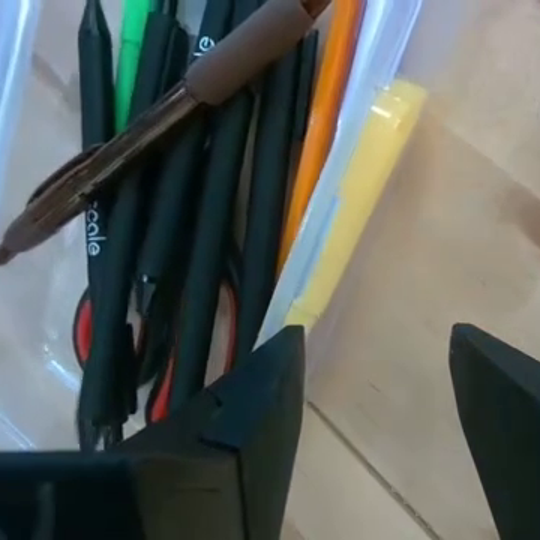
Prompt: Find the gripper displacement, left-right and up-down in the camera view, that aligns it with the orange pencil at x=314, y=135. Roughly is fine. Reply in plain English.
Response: Correction is 18 mm left and 43 mm up.

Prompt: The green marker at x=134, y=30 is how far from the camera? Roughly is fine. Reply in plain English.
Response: Its depth is about 152 mm.

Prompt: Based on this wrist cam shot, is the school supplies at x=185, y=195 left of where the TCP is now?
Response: Yes.

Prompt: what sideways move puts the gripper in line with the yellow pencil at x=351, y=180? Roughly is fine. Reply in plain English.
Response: Probably 8 mm left.

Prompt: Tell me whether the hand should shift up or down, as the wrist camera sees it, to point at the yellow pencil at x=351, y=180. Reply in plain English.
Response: I'd say up.

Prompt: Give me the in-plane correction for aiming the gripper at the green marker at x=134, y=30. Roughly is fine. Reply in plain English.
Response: Shift it 75 mm left and 72 mm up.

